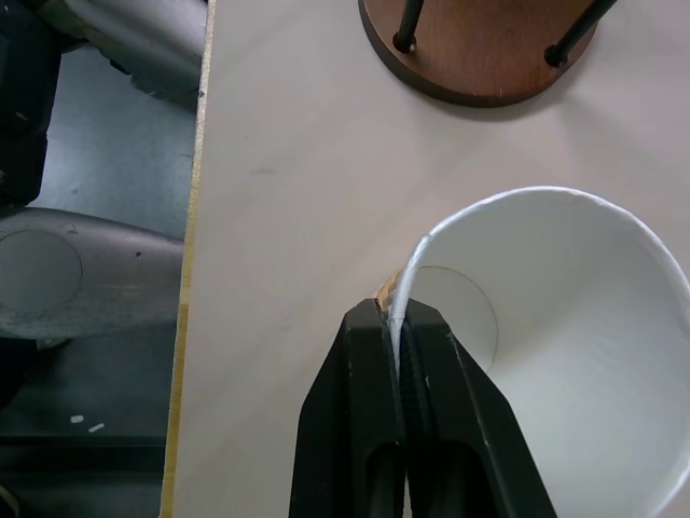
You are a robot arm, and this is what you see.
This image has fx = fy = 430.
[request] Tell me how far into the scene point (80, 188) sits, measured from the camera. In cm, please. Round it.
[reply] 91 centimetres
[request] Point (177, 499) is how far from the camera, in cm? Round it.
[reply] 16 centimetres
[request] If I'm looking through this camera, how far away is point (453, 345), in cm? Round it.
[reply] 7 centimetres
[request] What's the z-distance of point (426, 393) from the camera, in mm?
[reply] 65 millimetres
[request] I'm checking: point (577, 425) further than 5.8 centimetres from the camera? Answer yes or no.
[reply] yes
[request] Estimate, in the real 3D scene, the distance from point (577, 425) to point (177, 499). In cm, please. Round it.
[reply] 14 centimetres
